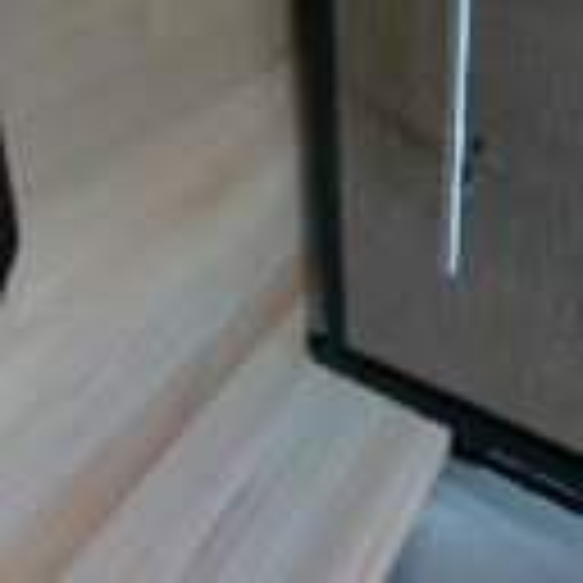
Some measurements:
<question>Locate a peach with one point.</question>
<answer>Peach not found</answer>
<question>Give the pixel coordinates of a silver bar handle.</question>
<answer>(x=457, y=138)</answer>
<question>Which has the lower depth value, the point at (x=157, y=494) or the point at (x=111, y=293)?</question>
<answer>point at (x=111, y=293)</answer>
